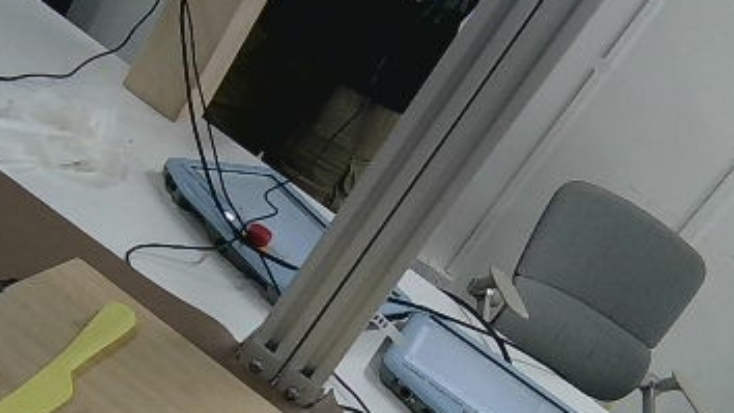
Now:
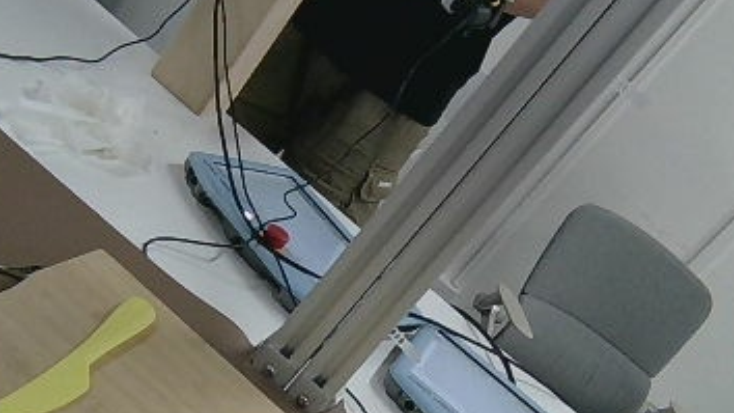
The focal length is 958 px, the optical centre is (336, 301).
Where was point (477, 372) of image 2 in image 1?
[472, 355]
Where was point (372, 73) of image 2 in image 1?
[345, 67]
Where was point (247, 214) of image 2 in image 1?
[228, 215]
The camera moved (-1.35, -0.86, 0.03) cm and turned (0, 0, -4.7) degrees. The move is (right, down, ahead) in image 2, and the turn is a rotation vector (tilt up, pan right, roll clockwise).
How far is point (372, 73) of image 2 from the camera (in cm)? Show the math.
Same point in image 1: (345, 67)
Lens distortion: small
Corrected for the turn = (345, 67) rotated by (0, 0, 4.7) degrees = (364, 69)
Parallax in x = 364 - 372 = -8 px, too small to triangulate
Estimated depth ~ 160.5 cm
